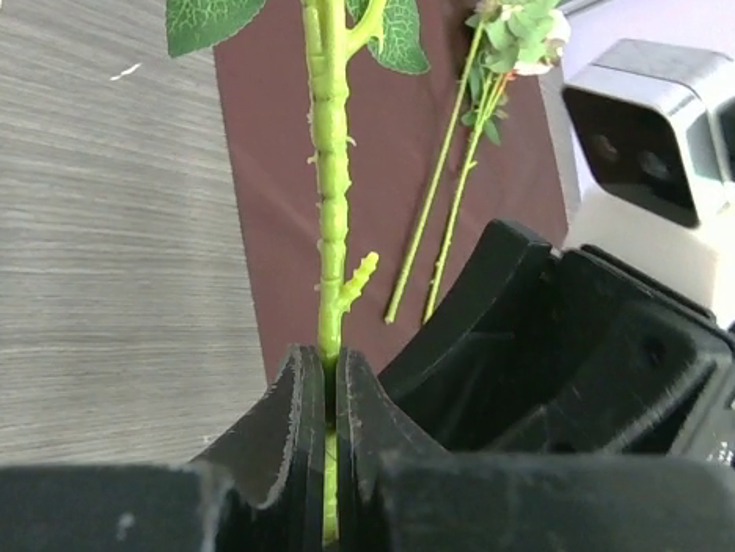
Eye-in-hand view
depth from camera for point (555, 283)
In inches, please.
about 7.3 in
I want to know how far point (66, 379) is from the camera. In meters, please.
about 0.274 m
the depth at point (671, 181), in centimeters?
about 15.9 cm
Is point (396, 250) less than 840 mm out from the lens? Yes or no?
yes
